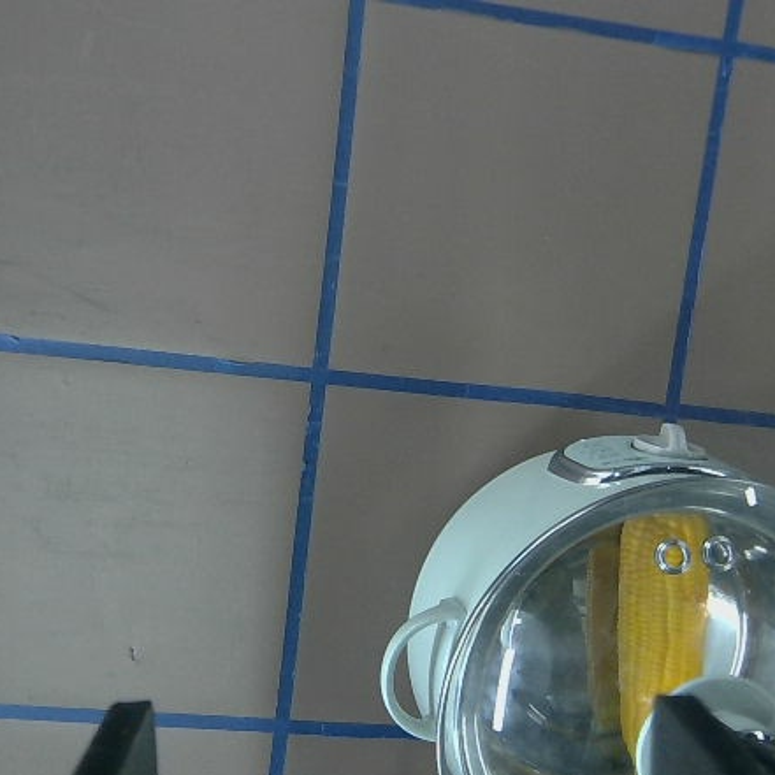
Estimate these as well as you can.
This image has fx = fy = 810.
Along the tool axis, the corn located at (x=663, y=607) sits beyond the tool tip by 0.30 m.
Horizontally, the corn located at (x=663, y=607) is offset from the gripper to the right.
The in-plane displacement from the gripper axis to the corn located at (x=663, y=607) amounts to 0.18 m right and 0.08 m down.
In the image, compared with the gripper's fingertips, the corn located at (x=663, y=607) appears higher.
